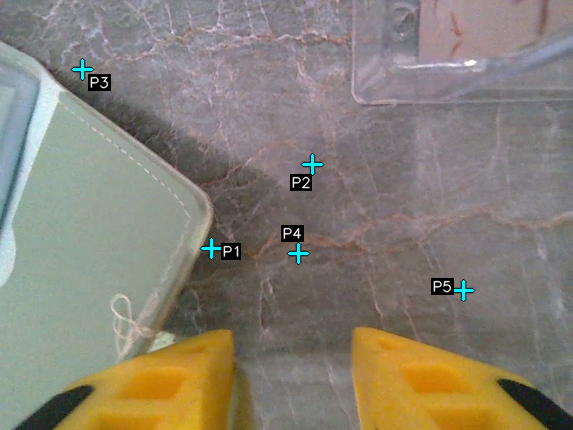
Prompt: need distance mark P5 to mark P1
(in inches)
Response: around 2.8 in

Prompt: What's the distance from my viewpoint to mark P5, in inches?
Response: around 3.6 in

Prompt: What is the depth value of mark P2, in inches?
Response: around 3.7 in

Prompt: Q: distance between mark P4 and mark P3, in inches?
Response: around 3.3 in

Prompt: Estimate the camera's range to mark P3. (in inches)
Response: around 4.1 in

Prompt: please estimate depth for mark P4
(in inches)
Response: around 3.9 in

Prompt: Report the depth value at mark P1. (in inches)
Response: around 4.1 in

